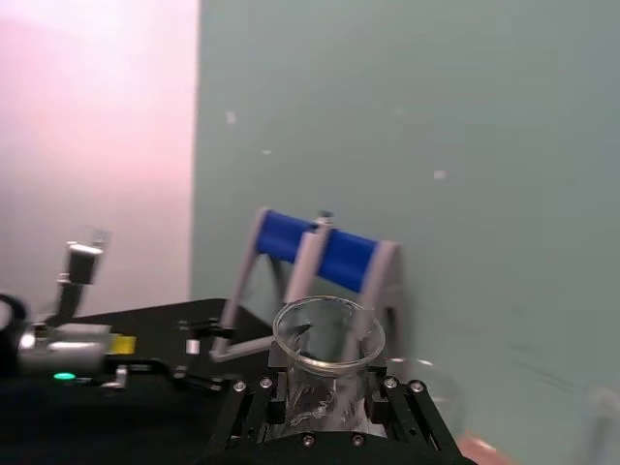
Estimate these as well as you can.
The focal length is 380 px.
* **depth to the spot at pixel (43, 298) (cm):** 99.0
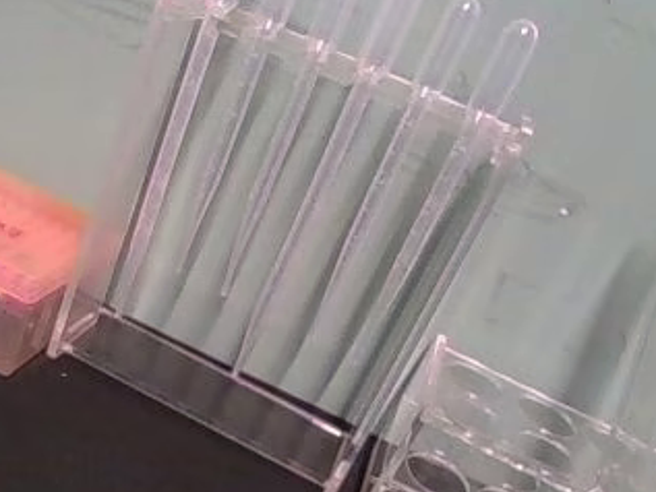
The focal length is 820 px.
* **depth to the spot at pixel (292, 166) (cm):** 39.5
